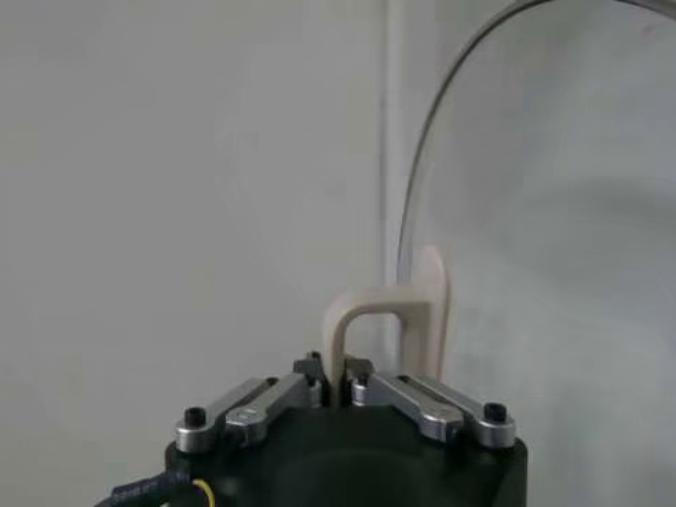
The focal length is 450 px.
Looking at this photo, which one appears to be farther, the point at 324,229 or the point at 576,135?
the point at 324,229

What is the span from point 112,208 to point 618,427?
556 mm

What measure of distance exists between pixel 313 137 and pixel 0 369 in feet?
1.701

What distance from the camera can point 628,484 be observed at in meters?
0.216

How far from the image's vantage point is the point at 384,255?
621 millimetres

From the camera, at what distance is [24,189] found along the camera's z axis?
53.2cm

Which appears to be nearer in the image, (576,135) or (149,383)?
(576,135)

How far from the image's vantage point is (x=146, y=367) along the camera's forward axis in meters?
0.606

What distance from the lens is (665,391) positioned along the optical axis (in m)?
0.195

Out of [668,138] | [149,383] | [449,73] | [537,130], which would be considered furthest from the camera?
[149,383]

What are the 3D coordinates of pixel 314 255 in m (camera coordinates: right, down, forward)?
(-0.033, 0.003, 0.622)

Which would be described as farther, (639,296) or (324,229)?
(324,229)

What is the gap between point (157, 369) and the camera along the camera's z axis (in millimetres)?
610

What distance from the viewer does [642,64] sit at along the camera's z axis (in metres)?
0.201

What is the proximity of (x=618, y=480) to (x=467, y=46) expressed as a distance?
0.295 metres

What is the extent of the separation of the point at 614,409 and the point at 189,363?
52.6 cm

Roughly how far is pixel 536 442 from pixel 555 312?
88mm

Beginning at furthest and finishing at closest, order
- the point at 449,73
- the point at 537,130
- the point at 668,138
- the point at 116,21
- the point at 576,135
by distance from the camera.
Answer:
the point at 116,21 → the point at 449,73 → the point at 537,130 → the point at 576,135 → the point at 668,138

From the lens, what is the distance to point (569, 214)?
0.818 ft

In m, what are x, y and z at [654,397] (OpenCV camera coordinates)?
(0.135, 0.062, 0.201)

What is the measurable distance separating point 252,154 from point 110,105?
18.1cm

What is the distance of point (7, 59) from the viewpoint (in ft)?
1.645

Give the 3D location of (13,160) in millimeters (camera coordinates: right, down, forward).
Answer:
(-397, -113, 523)
